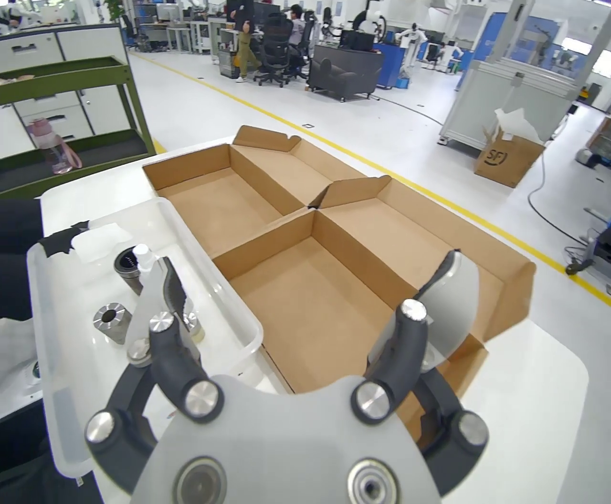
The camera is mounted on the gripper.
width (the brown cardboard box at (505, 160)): 375 mm
